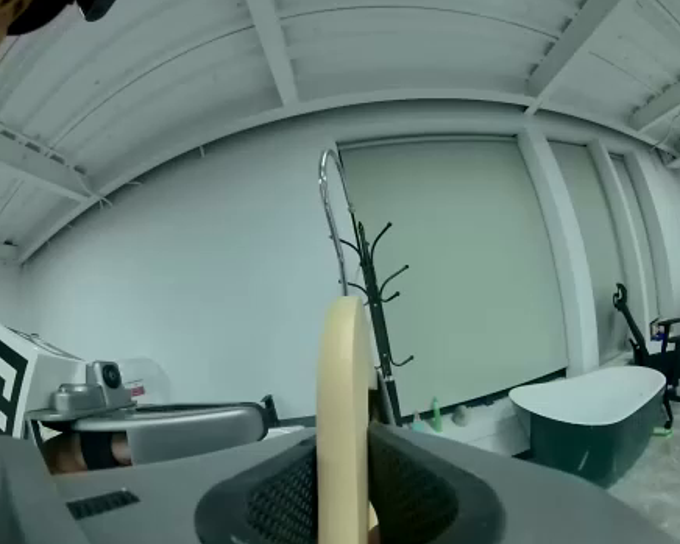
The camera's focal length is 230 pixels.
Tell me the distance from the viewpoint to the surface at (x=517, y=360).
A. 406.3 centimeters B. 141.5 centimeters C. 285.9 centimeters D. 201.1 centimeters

B

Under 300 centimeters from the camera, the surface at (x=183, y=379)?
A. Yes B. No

A

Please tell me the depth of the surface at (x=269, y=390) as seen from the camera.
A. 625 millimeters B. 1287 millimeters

B

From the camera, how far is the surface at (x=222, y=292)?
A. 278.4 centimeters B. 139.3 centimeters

B

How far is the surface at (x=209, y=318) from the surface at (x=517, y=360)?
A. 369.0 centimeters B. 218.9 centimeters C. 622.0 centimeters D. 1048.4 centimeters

B

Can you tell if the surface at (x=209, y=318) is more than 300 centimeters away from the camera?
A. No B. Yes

A

